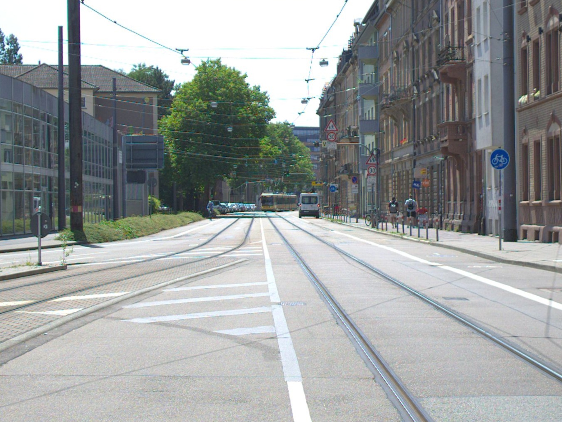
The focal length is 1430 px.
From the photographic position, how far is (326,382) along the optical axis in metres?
12.0

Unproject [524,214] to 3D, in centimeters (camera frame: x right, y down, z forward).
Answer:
(816, 13, 4785)

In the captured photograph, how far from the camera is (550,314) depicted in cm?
1912

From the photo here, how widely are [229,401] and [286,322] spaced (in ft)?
23.1

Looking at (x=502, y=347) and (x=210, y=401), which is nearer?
(x=210, y=401)

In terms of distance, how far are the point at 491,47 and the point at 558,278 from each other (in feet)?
94.4

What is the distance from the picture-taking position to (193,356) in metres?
13.9

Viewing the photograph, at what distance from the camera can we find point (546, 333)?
53.6 ft

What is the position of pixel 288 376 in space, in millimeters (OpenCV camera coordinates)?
(69, 1438, 12516)

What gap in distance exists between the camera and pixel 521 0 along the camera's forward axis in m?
47.9

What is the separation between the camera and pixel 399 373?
41.5 ft

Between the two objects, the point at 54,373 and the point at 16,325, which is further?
the point at 16,325

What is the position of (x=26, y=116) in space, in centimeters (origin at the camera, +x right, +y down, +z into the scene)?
(-1138, -420, 6405)

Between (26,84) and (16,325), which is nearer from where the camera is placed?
(16,325)

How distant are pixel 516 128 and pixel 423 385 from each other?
121ft

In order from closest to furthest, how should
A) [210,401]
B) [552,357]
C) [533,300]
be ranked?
[210,401], [552,357], [533,300]

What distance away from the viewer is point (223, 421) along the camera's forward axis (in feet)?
32.4

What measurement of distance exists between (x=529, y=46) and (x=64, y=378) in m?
40.5

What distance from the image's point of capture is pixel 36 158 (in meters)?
66.0

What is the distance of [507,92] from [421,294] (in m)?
30.5

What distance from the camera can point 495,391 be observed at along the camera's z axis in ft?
37.6

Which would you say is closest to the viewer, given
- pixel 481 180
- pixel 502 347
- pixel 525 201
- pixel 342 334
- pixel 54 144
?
pixel 502 347

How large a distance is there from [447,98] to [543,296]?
51394 millimetres
